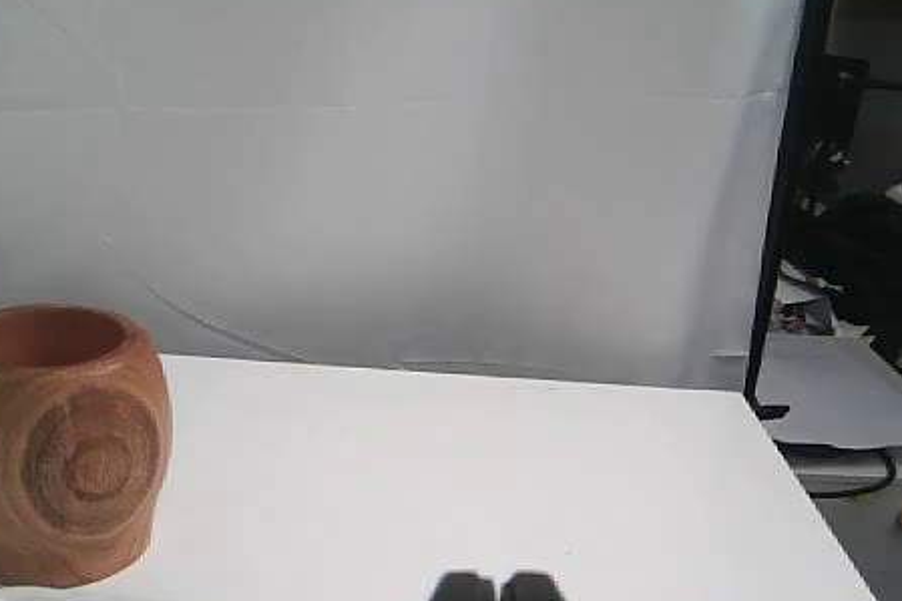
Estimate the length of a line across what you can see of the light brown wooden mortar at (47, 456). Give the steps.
Actual span ≈ 13.5 cm
Edge pixels: (47, 304), (47, 585)
Apparent span = 585 - 304 = 281 px
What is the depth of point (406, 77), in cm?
72.5
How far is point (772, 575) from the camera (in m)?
0.527
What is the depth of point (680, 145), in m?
0.758
